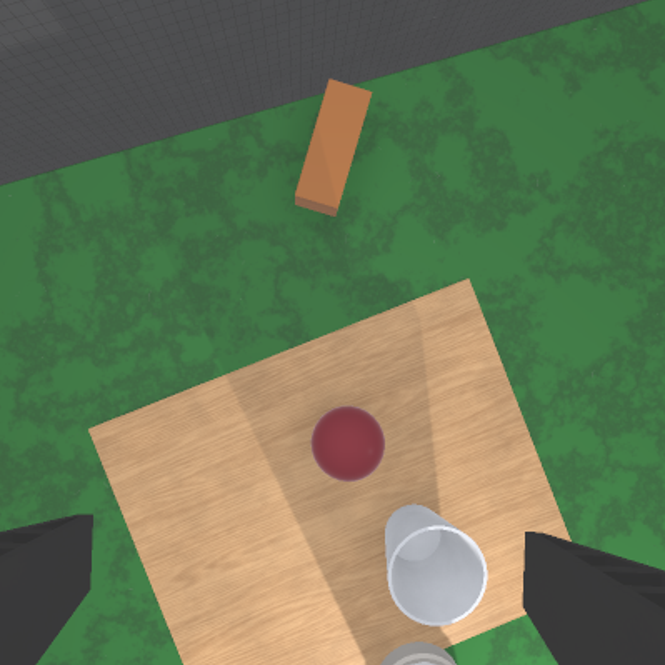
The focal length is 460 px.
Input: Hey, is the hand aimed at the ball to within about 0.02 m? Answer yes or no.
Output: No.
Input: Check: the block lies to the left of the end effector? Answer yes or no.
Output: No.
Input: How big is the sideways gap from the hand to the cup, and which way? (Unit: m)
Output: Right 0.118 m.
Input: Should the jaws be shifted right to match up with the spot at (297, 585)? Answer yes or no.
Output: No.
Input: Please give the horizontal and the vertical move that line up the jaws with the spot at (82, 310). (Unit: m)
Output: Left 0.235 m / up 0.079 m.
